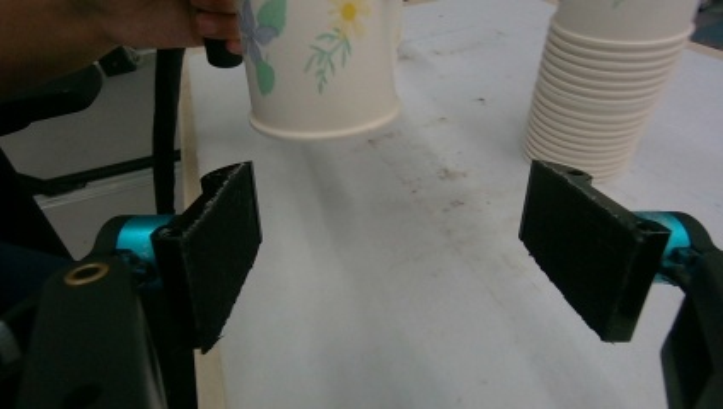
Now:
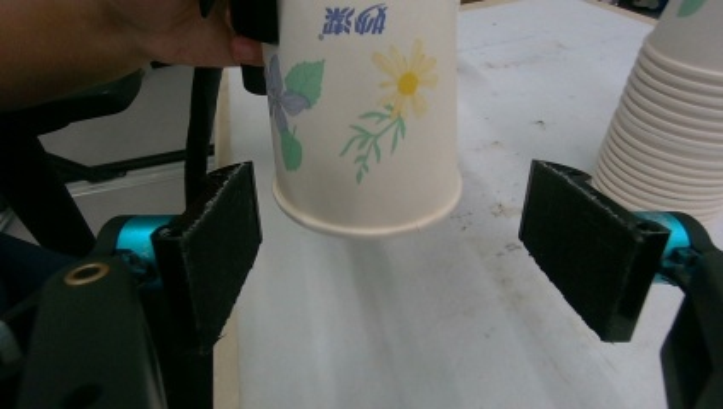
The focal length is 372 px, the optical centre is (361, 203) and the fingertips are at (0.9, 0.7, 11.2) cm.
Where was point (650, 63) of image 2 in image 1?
[558, 39]
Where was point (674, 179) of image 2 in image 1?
[583, 134]
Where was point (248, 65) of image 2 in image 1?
[212, 39]
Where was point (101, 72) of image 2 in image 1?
[67, 60]
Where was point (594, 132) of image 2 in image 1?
[526, 104]
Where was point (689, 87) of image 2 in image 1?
[591, 55]
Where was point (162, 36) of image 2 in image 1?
[128, 19]
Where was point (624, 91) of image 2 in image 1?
[541, 64]
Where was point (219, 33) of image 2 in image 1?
[181, 13]
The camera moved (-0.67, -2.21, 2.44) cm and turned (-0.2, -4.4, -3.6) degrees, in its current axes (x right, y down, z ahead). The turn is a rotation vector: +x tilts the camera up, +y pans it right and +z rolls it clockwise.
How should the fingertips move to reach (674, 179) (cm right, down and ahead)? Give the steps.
Same point in image 1: (583, 134)
Lens distortion: small
Corrected for the turn = (583, 134) rotated by (0.2, 4.4, 3.6) degrees = (628, 145)
Shift in x = 628 - 674 = -46 px
Pixels from centre = 628 - 361 = 267 px
Depth = (focal length * move right - pixels from centre * move ahead) / shift = (372 * (-0.67) - 267 * 2.44) / (-46) = (-249.24 - 651.48) / (-46) = -900.72 / (-46) = 19.6 cm
Right of the camera ~ 16.7 cm
Down from the camera ~ -1.3 cm
Offset = (right, down, depth) - fingertips = (16.7, -1.3, 19.6) - (0.9, 0.7, 11.2) = (15.8, -2.0, 8.4) cm
Would the fingertips close on that exact spot? no
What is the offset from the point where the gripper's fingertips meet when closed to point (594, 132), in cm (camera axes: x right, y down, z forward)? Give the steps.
Same point in image 1: (526, 104)
Lens distortion: small
Corrected for the turn = (526, 104) rotated by (0.2, 4.4, 3.6) degrees = (568, 111)
Shift in x = 568 - 594 = -26 px
Pixels from centre = 568 - 361 = 207 px
Depth = (focal length * move right - pixels from centre * move ahead) / shift = (372 * (-0.67) - 207 * 2.44) / (-26) = (-249.24 - 505.08) / (-26) = -754.32 / (-26) = 29.0 cm
Right of the camera ~ 18.4 cm
Down from the camera ~ -5.7 cm
Offset = (right, down, depth) - fingertips = (18.4, -5.7, 29.0) - (0.9, 0.7, 11.2) = (17.5, -6.4, 17.8) cm
Would the fingertips close on that exact spot? no
